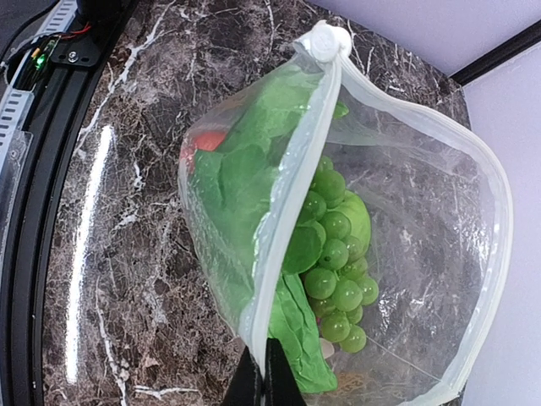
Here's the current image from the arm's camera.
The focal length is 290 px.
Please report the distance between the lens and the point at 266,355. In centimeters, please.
8.0 centimeters
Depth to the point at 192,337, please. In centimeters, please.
28.2 centimeters
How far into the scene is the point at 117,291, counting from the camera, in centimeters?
26.6 centimeters
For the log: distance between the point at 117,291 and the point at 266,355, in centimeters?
24.4 centimeters
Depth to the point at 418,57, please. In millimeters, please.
514 millimeters
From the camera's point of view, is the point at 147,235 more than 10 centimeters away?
yes
